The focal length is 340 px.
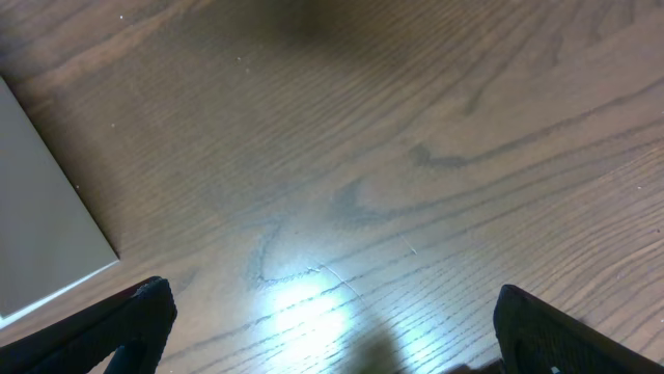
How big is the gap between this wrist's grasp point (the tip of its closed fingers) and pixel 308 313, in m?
0.21

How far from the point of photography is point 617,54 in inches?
10.26

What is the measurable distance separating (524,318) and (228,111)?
9.76 inches

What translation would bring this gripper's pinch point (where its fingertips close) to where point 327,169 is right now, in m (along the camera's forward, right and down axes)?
(0.180, -0.001, -0.048)

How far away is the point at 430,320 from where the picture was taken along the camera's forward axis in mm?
287

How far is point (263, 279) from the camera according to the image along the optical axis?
28.6cm

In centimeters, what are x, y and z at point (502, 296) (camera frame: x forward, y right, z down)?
(9.3, 4.8, 3.1)

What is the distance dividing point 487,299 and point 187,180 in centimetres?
27.1

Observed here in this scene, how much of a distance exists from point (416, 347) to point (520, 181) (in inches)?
6.51

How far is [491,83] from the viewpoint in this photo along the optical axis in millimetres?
265

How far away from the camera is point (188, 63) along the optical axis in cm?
26.9

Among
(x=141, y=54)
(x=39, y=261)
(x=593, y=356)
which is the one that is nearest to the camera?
(x=593, y=356)

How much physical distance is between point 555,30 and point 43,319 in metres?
0.49

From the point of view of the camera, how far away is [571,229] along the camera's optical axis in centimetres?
27.6

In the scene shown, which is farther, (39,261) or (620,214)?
(620,214)

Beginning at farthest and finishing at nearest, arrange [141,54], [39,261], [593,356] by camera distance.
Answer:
[141,54] → [39,261] → [593,356]

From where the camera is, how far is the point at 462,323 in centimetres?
28.7

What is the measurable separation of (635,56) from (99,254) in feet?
1.48

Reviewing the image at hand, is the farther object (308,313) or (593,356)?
(308,313)

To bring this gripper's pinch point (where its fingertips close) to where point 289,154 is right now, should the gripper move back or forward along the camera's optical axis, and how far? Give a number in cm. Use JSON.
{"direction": "forward", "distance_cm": 18.0}

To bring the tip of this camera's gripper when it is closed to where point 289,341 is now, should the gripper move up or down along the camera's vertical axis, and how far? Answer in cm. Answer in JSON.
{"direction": "down", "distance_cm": 10.0}

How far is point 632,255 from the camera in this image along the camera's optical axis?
0.910 ft

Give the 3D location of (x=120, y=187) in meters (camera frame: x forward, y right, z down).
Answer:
(0.280, -0.174, 0.002)

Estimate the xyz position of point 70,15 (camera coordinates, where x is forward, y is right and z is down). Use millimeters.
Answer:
(266, -207, -136)

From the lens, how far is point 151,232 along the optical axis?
28.4 centimetres

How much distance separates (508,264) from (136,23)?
0.36 m
